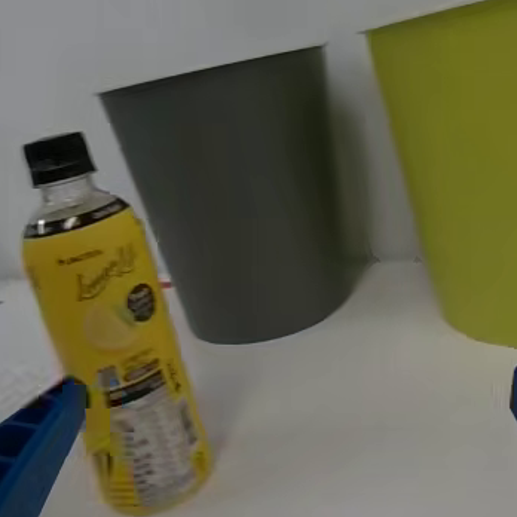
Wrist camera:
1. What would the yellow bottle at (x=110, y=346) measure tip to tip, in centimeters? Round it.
About 21 cm, I think.
